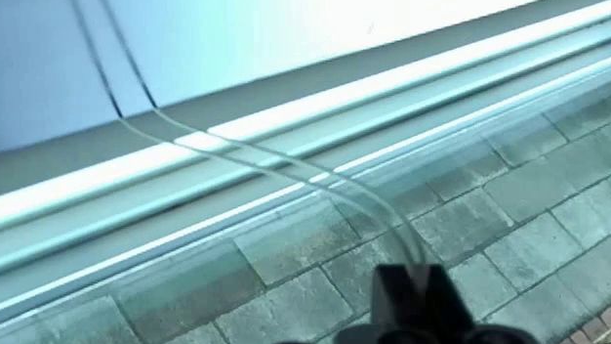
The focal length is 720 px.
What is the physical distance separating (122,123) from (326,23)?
0.336 ft

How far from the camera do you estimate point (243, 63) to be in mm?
289

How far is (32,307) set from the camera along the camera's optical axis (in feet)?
1.11

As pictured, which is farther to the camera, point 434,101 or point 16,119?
point 434,101

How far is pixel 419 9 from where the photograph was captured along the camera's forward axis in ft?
1.14

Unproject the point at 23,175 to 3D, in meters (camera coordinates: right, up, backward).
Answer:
(-0.119, -0.002, -0.298)

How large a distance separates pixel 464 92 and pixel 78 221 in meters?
0.30

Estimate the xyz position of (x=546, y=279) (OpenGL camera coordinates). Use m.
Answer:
(0.797, -0.362, -2.393)

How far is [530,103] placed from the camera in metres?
0.59

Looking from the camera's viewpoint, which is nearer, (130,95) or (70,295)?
(130,95)

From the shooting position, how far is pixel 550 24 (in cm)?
54.6

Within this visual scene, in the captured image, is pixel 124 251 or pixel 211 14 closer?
pixel 211 14

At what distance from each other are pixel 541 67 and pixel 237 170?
305 mm

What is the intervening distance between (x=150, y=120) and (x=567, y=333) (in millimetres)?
2191

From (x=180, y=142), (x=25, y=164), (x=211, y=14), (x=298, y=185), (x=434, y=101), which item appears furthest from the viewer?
(x=434, y=101)

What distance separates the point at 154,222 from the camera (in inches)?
14.75

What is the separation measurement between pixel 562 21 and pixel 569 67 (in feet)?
0.23

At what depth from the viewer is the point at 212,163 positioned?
386 millimetres

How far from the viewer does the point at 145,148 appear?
0.33 m

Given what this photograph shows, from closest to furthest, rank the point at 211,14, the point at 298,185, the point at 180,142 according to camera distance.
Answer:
the point at 211,14, the point at 180,142, the point at 298,185

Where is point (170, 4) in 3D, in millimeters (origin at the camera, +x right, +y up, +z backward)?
(-45, 55, -241)

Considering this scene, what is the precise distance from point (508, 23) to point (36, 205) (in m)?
0.33

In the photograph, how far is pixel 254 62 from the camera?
0.960 ft
